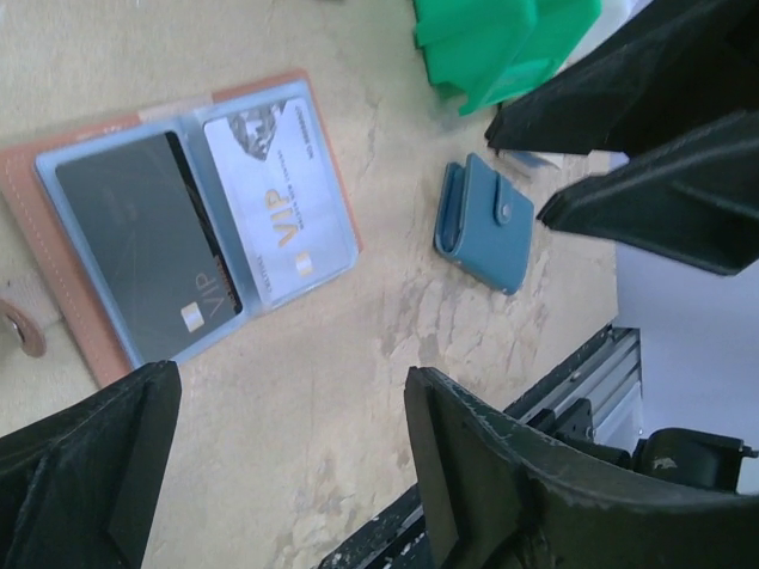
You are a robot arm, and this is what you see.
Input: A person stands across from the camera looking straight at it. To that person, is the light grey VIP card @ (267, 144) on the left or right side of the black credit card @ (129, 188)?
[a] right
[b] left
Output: b
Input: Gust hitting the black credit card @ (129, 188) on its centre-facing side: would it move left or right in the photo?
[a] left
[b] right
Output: a
